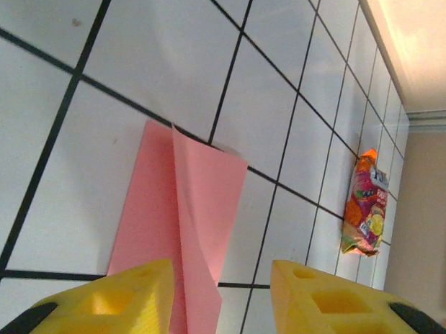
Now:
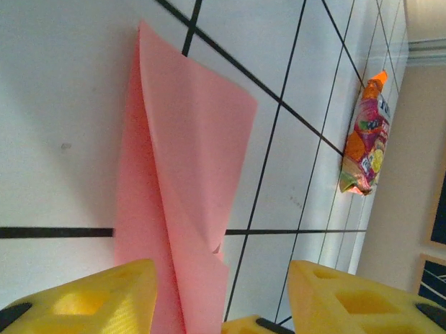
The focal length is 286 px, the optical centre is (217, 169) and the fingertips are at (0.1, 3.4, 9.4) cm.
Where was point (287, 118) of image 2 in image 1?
[283, 195]
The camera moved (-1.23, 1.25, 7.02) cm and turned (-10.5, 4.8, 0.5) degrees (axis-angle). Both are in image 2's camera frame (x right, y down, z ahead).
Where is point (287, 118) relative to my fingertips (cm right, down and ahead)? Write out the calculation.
Match in image 1: (283, 195)
Lens distortion: small
Without the rotation = (283, 195) rotated by (10.5, -4.8, -0.5) degrees = (258, 142)
Disparity in x = 258 − 287 = -29 px
Pixels from centre = 258 − 217 = 41 px
Depth = (focal length × move right − pixels from centre × move ahead) ÷ disparity = (286 × (-1.23) − 41 × 7.02) ÷ (-29) = (-351.78 − 287.82) ÷ (-29) = -639.6 ÷ (-29) = 22.1 cm
Right of the camera = (x − centre x) × depth ÷ focal length = (287 − 217) × 22.1 ÷ 286 = 5.4 cm
Down from the camera = (y − centre y) × depth ÷ focal length = (118 − 169) × 22.1 ÷ 286 = -3.9 cm
Offset = (right, down, depth) − fingertips = (5.4, -3.9, 22.1) − (0.1, 3.4, 9.4) = (5.3, -7.3, 12.7) cm
If I closed now, would that point be between the fingertips? no
